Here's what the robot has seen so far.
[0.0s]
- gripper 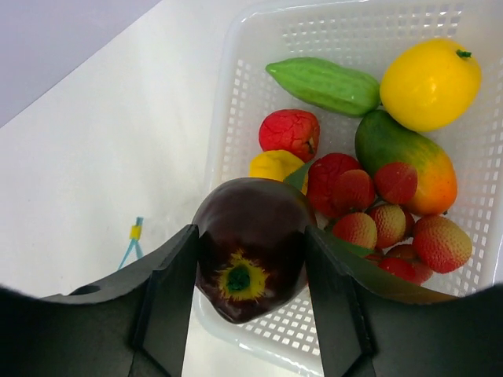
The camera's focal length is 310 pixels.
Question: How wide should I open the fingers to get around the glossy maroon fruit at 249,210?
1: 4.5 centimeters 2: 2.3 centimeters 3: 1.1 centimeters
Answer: 1

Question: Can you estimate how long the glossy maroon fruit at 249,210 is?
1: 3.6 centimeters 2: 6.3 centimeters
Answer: 2

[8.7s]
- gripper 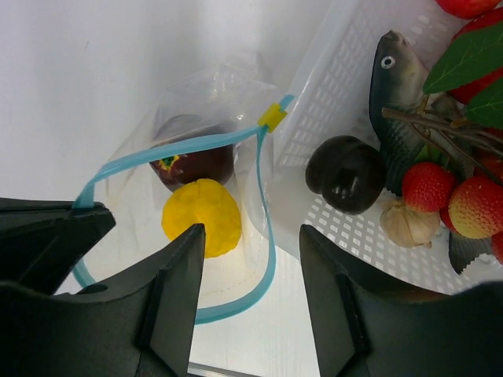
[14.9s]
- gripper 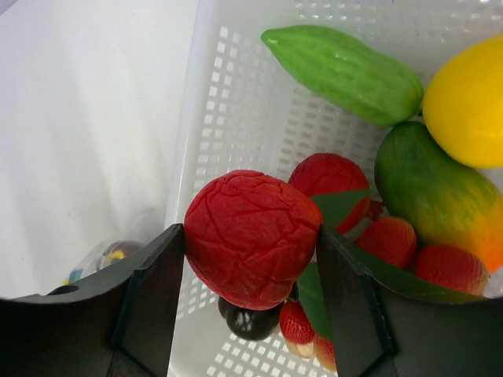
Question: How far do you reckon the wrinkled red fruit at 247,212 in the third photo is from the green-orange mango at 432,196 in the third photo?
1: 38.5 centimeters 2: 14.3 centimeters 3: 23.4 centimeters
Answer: 2

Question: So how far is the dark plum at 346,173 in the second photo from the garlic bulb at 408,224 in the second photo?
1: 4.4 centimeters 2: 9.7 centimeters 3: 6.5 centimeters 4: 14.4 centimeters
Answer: 3

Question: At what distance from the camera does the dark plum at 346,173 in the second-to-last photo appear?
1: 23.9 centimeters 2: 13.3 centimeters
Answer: 1

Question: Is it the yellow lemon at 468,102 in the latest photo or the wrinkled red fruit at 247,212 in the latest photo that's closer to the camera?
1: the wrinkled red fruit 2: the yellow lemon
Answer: 1

